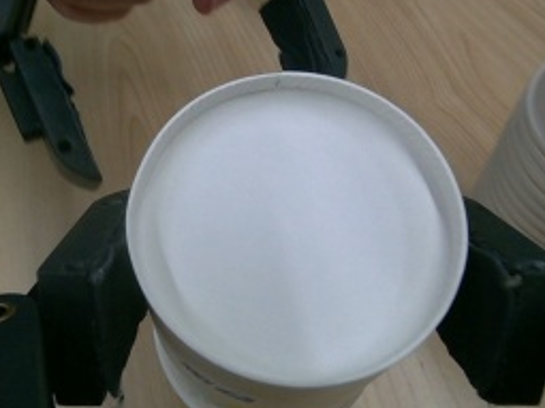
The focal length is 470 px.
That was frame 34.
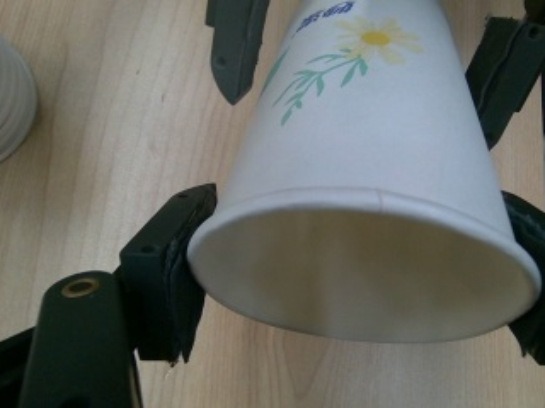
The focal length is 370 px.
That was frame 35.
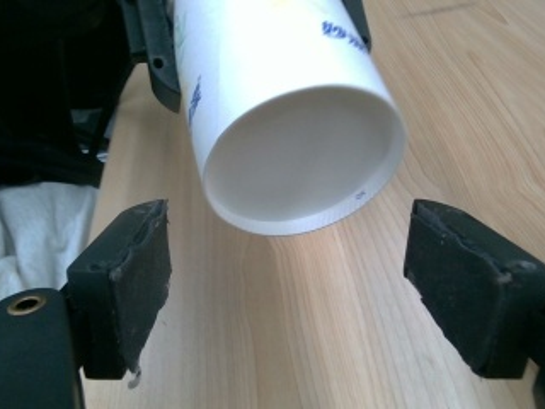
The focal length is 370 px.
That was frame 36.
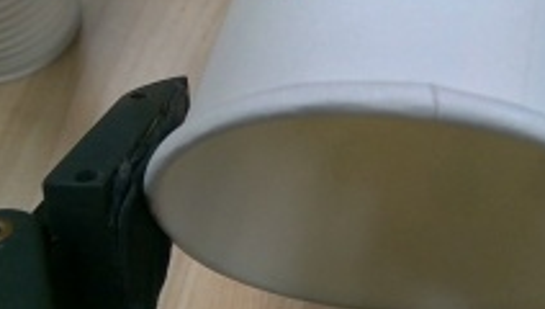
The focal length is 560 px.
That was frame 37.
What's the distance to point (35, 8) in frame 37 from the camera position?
0.211 m or so.
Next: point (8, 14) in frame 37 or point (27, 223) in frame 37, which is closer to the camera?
Point (27, 223) in frame 37 is closer to the camera.
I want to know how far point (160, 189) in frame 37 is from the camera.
Looks like 0.074 m.
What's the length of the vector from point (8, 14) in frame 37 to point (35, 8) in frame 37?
I get 0.010 m.
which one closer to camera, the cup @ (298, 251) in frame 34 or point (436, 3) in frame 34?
The cup @ (298, 251) in frame 34, by the look of it.
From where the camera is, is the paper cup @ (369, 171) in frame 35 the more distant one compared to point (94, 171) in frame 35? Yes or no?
No
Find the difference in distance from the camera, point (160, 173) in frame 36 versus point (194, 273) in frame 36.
0.061 m more distance.
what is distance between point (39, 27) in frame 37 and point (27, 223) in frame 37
Around 0.174 m.
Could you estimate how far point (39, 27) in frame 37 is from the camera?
The camera is 0.220 m from point (39, 27) in frame 37.
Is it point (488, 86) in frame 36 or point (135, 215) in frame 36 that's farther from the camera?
The more distant is point (488, 86) in frame 36.
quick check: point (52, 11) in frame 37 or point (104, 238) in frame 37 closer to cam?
Point (104, 238) in frame 37 is nearer.
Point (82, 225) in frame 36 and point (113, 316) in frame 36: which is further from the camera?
Point (82, 225) in frame 36, I'd say.
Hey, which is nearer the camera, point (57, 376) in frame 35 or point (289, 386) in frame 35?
Point (57, 376) in frame 35 sits closer.
